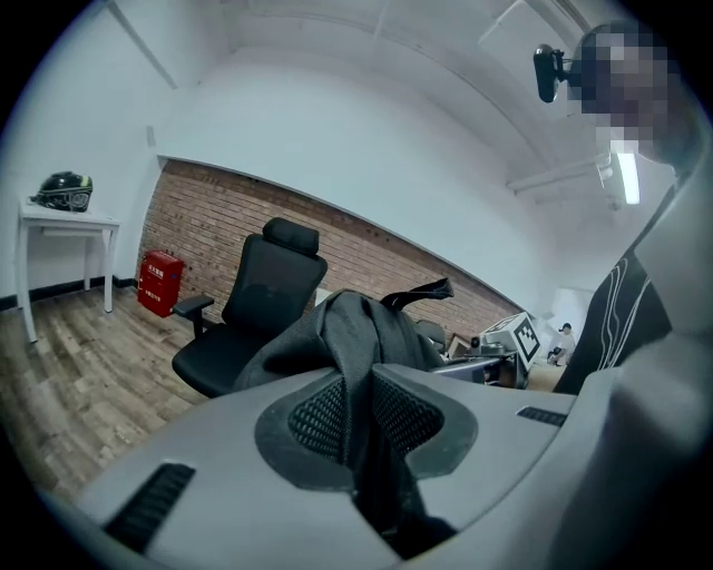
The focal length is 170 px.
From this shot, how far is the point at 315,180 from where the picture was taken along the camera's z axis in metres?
1.151

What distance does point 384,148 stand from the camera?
1.188 metres

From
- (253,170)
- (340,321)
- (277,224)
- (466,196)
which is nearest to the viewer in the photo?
(340,321)

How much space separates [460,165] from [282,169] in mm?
1676

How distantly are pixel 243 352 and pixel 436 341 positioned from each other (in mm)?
1674

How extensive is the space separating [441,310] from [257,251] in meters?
1.759

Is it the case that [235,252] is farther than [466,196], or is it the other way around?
[466,196]

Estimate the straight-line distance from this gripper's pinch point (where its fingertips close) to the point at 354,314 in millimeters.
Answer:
35

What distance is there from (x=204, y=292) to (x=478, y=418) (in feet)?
6.108

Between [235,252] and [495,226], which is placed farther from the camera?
[495,226]

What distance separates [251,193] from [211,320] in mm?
1212

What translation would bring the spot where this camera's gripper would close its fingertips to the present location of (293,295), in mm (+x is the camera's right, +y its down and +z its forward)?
(-379, 12, 831)

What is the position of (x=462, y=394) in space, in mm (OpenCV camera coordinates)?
(49, 51, 62)

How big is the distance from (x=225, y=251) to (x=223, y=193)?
20.18 inches

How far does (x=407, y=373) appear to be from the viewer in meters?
0.092

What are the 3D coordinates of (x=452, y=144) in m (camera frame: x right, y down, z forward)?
(0.979, -1.443, 1.285)

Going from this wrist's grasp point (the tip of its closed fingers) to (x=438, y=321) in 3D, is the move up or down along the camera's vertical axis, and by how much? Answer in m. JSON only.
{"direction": "down", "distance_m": 0.348}

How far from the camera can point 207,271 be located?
47.37 inches

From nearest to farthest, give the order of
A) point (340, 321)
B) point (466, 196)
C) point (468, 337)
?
1. point (340, 321)
2. point (466, 196)
3. point (468, 337)

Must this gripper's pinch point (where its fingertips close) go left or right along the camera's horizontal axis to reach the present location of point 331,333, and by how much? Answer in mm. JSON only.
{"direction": "left", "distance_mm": 25}

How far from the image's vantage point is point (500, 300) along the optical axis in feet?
6.158

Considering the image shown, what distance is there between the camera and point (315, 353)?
4.16 inches

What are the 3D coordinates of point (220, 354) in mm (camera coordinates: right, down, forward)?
(-633, 324, 615)

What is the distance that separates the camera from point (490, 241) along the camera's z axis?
153.1 centimetres

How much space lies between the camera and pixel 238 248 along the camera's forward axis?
1238mm

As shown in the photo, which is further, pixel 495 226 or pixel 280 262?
pixel 495 226

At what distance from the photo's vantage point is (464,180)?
4.488 feet
